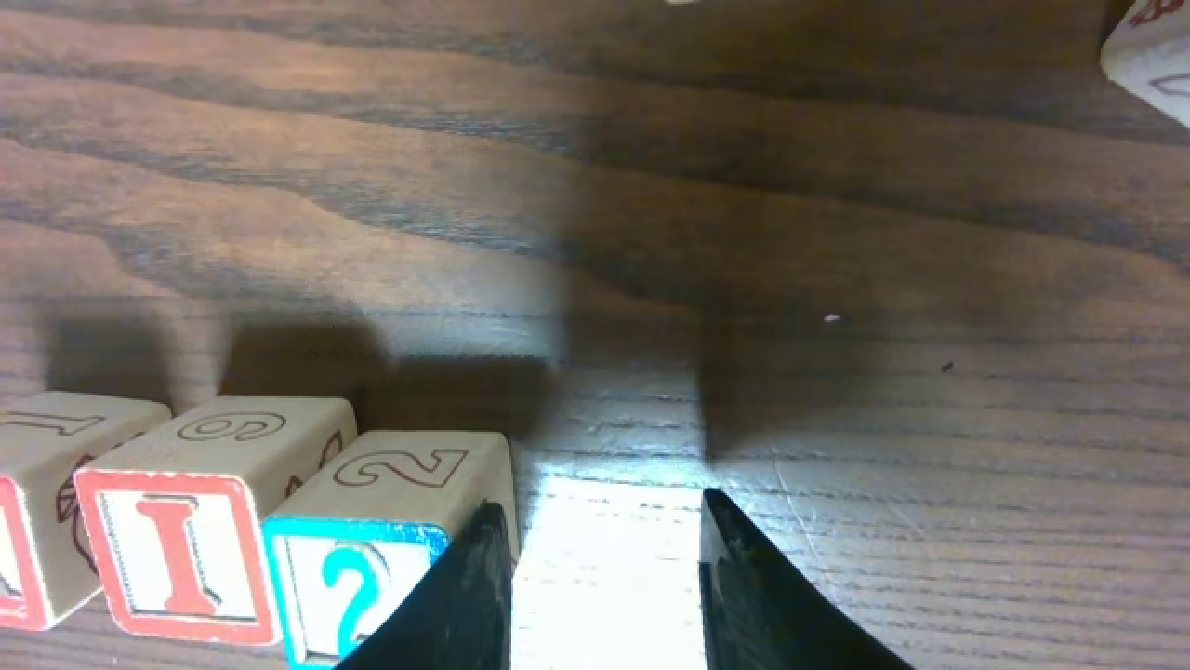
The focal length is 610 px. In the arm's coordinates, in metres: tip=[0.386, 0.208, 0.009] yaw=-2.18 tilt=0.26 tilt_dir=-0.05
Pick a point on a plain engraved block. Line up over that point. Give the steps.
Plain engraved block: at (179, 494)
Where the gripper would land: (600, 505)
Offset right in the picture: about -0.060 m
Offset up in the picture: about 0.012 m
Picture right, in the arm's axes = (cos(yaw), sin(yaw)) = (cos(-2.18), sin(-2.18)) = (-0.572, -0.820)
Picture up, in the arm's axes = (-sin(yaw), cos(yaw)) = (0.820, -0.572)
Move = offset right * picture right + offset up * picture up = -0.060 * (-0.572, -0.820) + 0.012 * (0.820, -0.572) = (0.044, 0.042) m
Target = tip + move = (0.386, 0.208) + (0.044, 0.042) = (0.430, 0.250) m
Length of the move = sqrt(0.044^2 + 0.042^2) = 0.061 m
Already lined up (within 0.02 m)? 0.061 >= 0.02, so no
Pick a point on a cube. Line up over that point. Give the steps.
Cube: at (361, 531)
Where the gripper would land: (600, 505)
Offset right in the picture: about -0.031 m
Offset up in the picture: about 0.009 m, after correcting for the viewing angle (in raw pixels, the point is below the landing spot)
Picture right, in the arm's axes = (cos(yaw), sin(yaw)) = (cos(-2.18), sin(-2.18)) = (-0.572, -0.820)
Picture up, in the arm's axes = (-sin(yaw), cos(yaw)) = (0.820, -0.572)
Move = offset right * picture right + offset up * picture up = -0.031 * (-0.572, -0.820) + 0.009 * (0.820, -0.572) = (0.025, 0.020) m
Target = tip + move = (0.386, 0.208) + (0.025, 0.020) = (0.411, 0.228) m
Length of the move = sqrt(0.025^2 + 0.020^2) = 0.032 m
Already lined up (within 0.02 m)? 0.032 >= 0.02, so no
